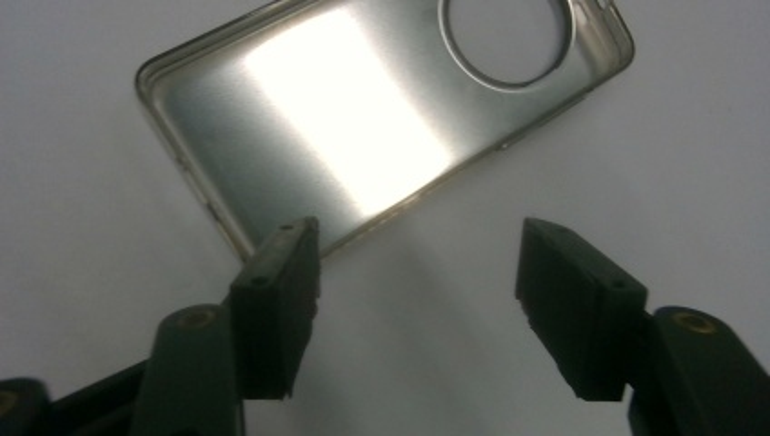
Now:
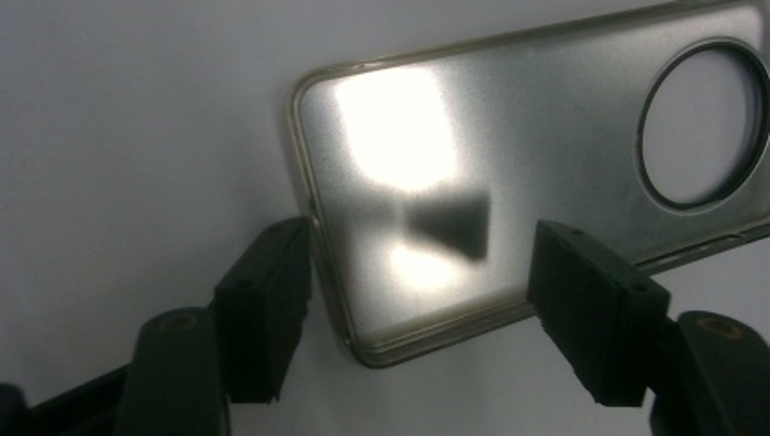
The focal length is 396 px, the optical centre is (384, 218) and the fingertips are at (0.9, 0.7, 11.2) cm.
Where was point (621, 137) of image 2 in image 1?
[433, 47]
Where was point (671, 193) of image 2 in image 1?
[508, 76]
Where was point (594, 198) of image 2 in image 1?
[437, 99]
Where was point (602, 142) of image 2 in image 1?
[417, 53]
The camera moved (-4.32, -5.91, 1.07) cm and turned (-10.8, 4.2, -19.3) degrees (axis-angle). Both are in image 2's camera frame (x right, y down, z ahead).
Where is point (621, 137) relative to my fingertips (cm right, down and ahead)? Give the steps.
Match in image 1: (433, 47)
Lens distortion: small
Corrected for the turn = (433, 47) rotated by (10.8, -4.2, 19.3) degrees = (479, -22)
Parallax in y = -22 - 137 = -159 px
Pixels from centre = -22 - 218 = -240 px
Depth = (focal length * move down - pixels from centre * move ahead) / parallax = (396 * (-5.91) - (-240) * 1.07) / (-159) = (-2340.36 - (-256.8)) / (-159) = -2083.56 / (-159) = 13.1 cm
Right of the camera = (x - centre x) * depth / focal length = (621 - 384) * 13.1 / 396 = 7.8 cm
Down from the camera = (y - centre y) * depth / focal length = (137 - 218) * 13.1 / 396 = -2.7 cm
From the fingertips = (right, down, depth) - fingertips = (7.8, -2.7, 13.1) - (0.9, 0.7, 11.2) = (6.9, -3.4, 1.9) cm
Between the fingers? no
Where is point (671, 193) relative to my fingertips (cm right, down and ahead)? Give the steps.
Match in image 1: (508, 76)
Lens distortion: small
Corrected for the turn = (508, 76) rotated by (10.8, -4.2, 19.3) degrees = (540, 40)
Parallax in y = 40 - 193 = -153 px
Pixels from centre = 40 - 218 = -178 px
Depth = (focal length * move down - pixels from centre * move ahead) / parallax = (396 * (-5.91) - (-178) * 1.07) / (-153) = (-2340.36 - (-190.46)) / (-153) = -2149.9 / (-153) = 14.1 cm
Right of the camera = (x - centre x) * depth / focal length = (671 - 384) * 14.1 / 396 = 10.2 cm
Down from the camera = (y - centre y) * depth / focal length = (193 - 218) * 14.1 / 396 = -0.9 cm
From the fingertips = (right, down, depth) - fingertips = (10.2, -0.9, 14.1) - (0.9, 0.7, 11.2) = (9.3, -1.6, 2.9) cm
Between the fingers? no
